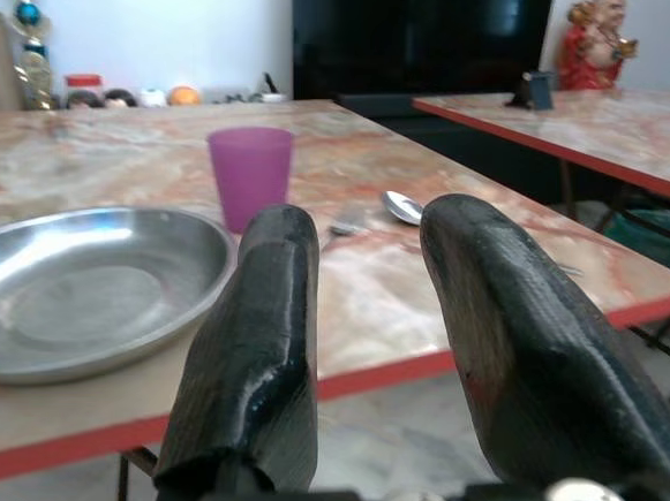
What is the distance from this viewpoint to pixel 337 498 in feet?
0.201

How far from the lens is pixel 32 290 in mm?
295

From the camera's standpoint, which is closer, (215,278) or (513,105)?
(215,278)

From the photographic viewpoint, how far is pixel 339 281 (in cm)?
33.2

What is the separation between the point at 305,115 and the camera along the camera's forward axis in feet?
2.949

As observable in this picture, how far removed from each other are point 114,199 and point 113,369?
0.274m

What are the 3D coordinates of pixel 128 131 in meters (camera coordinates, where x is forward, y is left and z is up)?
(0.744, 0.337, 0.193)

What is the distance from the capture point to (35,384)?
0.744 feet

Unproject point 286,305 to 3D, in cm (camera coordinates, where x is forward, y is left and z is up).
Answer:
(6.4, 0.7, -0.8)

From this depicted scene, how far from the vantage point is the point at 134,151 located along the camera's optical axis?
24.94 inches

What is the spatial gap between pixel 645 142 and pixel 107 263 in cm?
94.5

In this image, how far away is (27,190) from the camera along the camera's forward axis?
477 mm

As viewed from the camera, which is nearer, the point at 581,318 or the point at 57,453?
the point at 581,318

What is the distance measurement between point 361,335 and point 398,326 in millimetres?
26

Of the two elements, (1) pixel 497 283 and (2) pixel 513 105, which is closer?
(1) pixel 497 283

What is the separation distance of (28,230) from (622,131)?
106.0 centimetres

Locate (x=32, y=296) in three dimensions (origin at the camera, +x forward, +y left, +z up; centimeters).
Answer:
(29.1, 19.3, -3.0)

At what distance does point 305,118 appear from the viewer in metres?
0.877

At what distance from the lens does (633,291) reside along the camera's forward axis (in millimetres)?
341

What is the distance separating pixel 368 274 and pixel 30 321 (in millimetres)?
219

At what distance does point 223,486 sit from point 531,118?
1.121m

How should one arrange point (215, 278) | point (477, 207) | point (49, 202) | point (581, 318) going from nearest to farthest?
point (581, 318) → point (477, 207) → point (215, 278) → point (49, 202)

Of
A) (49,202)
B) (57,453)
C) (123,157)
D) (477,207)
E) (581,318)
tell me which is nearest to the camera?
(581,318)
